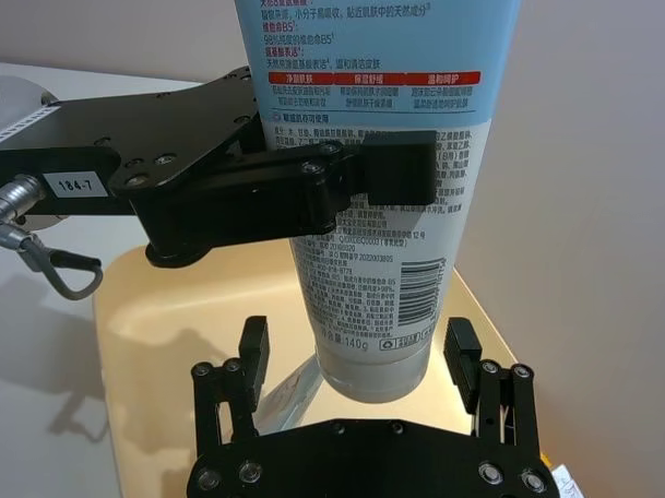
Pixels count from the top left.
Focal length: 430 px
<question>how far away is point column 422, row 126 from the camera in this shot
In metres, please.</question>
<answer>~0.090m.</answer>
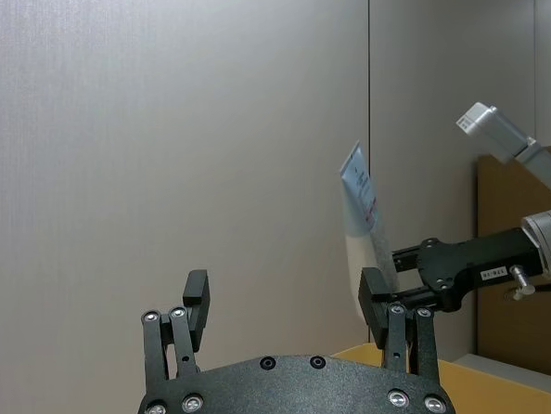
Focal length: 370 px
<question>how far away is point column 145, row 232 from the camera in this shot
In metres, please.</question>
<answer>~0.402m.</answer>
